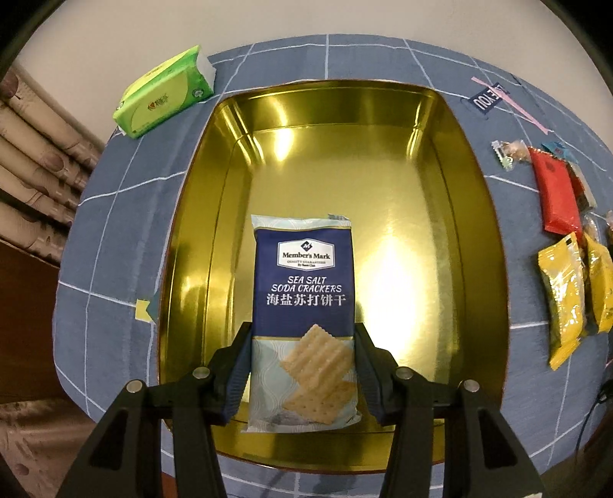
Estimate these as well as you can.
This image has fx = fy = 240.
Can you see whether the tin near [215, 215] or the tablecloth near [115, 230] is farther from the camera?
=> tablecloth
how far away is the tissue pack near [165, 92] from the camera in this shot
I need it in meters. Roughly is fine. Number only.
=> 0.19
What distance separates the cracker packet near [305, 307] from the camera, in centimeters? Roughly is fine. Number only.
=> 11
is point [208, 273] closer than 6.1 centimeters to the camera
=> Nope
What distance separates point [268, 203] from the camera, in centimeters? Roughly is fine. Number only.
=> 17
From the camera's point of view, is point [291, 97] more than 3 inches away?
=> Yep
